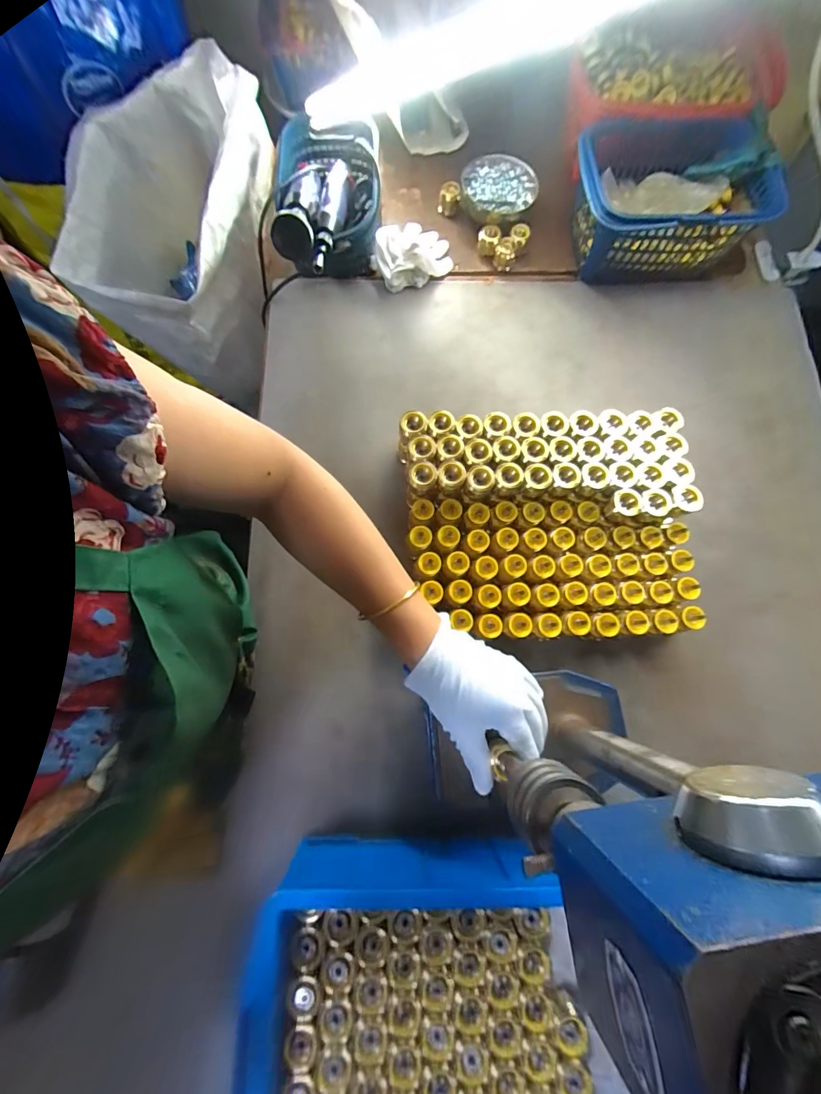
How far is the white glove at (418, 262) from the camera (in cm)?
58.9
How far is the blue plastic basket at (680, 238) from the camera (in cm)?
57.5
